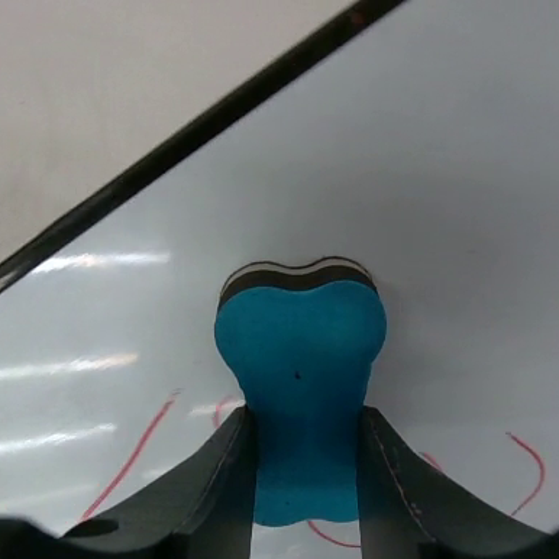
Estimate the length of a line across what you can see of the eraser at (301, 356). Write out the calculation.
True size: about 7.0 cm
Opposite edges: (296, 267), (312, 519)
Size in the image = sqrt((312 - 296)^2 + (519 - 267)^2) = 253 px
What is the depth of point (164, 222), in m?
0.142
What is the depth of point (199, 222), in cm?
14.2
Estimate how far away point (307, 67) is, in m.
0.127
